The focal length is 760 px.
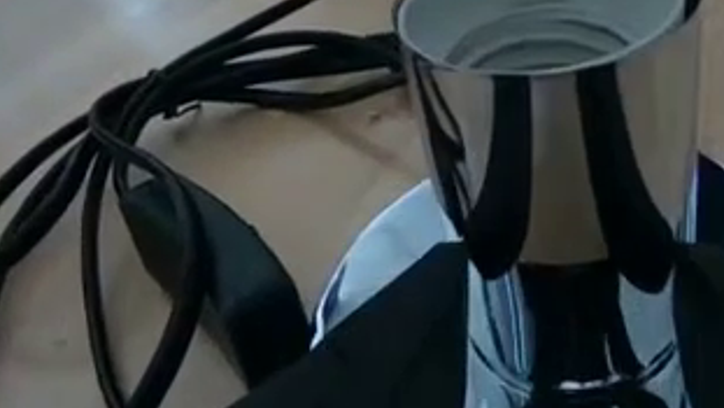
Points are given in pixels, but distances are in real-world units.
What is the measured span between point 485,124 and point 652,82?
20 millimetres

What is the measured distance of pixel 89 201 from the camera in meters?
0.220

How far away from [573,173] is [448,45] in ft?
0.078

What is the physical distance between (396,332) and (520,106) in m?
0.028

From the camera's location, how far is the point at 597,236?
95mm

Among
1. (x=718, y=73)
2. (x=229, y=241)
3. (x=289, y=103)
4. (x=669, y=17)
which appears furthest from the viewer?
(x=289, y=103)

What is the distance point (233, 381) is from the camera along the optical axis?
16.8 centimetres

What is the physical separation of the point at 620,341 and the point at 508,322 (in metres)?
0.017

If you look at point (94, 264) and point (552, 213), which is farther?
point (94, 264)

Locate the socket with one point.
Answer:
(550, 15)

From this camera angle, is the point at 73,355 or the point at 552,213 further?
the point at 73,355

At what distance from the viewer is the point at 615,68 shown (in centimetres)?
8.0

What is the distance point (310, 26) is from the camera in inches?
11.30

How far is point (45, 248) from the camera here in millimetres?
223

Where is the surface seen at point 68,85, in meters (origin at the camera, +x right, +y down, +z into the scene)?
(-0.105, -0.044, 0.298)

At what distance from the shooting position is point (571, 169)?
8.8cm

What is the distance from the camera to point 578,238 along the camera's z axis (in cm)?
9.6

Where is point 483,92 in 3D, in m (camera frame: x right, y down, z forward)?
(0.014, -0.013, 0.085)
